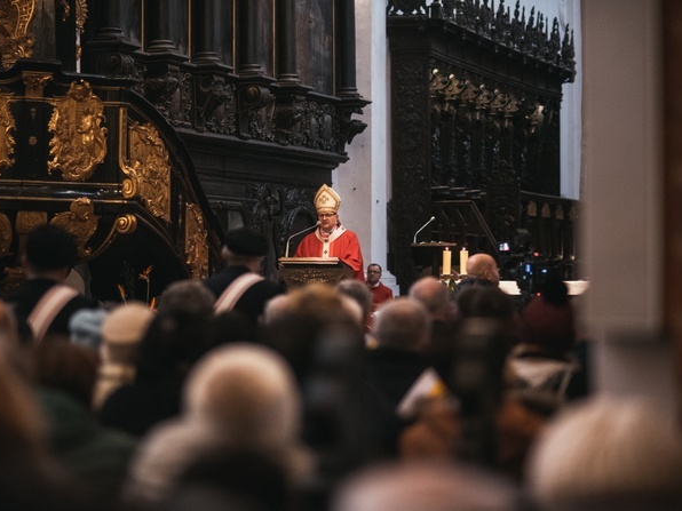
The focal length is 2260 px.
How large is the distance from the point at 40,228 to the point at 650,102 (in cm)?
632

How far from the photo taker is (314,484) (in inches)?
199

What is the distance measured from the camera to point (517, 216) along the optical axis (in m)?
40.6

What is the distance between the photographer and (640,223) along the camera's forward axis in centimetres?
642

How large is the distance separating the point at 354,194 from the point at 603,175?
29013 mm

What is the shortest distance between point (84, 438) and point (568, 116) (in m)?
51.2

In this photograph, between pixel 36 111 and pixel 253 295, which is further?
pixel 36 111

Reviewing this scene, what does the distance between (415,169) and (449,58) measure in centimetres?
325

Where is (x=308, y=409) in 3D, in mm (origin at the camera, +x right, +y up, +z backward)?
(-78, -371, -5420)

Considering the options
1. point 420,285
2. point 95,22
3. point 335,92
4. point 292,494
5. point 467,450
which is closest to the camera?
point 292,494

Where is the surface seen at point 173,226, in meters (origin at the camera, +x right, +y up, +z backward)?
(-1.61, 0.28, -21.71)

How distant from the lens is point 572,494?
4209 mm

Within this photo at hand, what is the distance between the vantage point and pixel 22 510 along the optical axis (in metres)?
4.55

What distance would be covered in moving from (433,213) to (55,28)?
1760cm

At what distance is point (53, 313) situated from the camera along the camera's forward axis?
1170 cm

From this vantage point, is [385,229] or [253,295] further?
[385,229]

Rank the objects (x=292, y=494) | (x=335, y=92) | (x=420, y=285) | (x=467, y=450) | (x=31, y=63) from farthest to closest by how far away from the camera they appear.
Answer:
(x=335, y=92) > (x=31, y=63) > (x=420, y=285) > (x=467, y=450) > (x=292, y=494)

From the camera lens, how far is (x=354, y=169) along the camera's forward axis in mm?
35605

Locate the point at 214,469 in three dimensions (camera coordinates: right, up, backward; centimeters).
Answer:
(-27, -45, -473)

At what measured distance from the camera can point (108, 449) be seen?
21.8 feet

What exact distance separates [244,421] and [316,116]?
27.3 metres

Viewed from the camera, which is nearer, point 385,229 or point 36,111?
point 36,111

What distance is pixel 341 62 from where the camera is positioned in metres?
33.7
